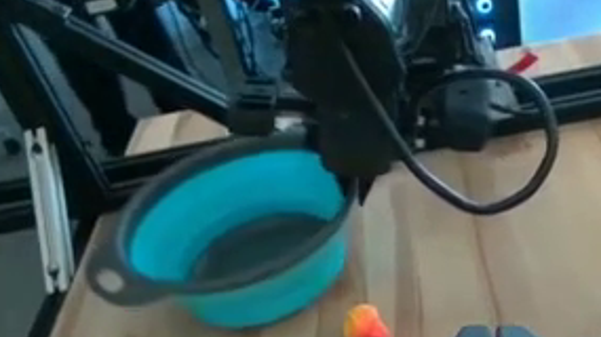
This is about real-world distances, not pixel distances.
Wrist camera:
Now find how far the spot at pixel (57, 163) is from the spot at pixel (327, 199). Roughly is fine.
27 centimeters or so.
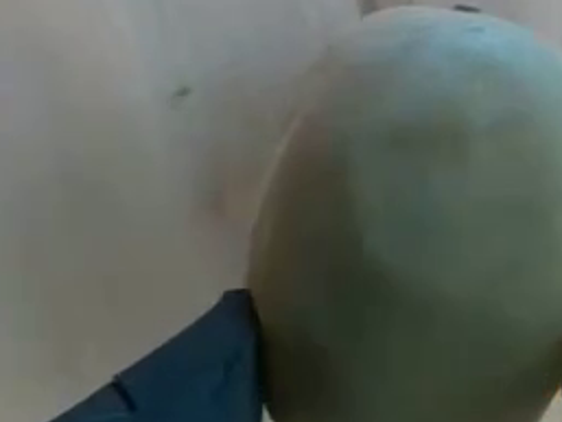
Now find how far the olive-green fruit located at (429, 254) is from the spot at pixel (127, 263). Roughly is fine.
6 centimeters or so.
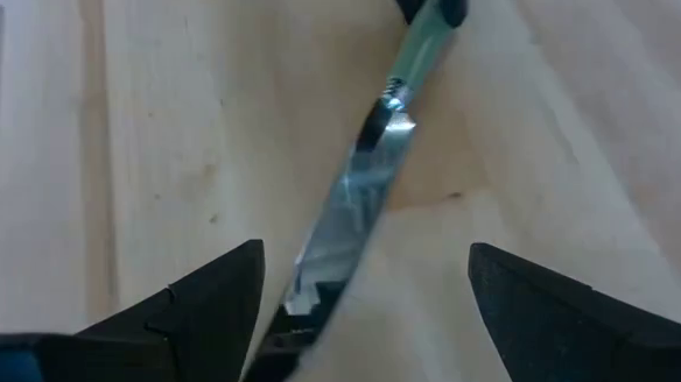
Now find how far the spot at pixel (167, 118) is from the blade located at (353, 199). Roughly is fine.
8 centimeters or so.
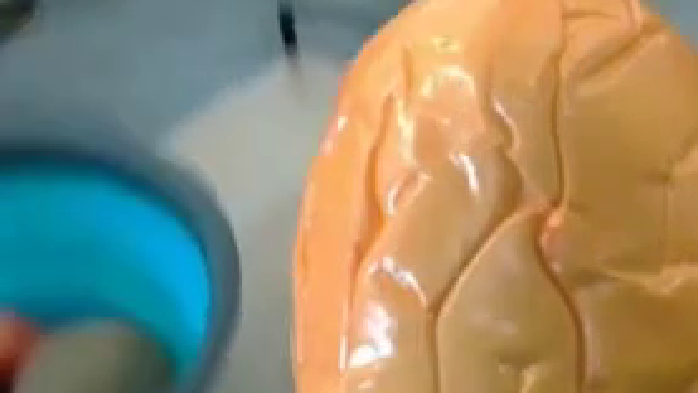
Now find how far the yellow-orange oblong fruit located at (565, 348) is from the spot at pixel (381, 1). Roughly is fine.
279 centimeters or so.
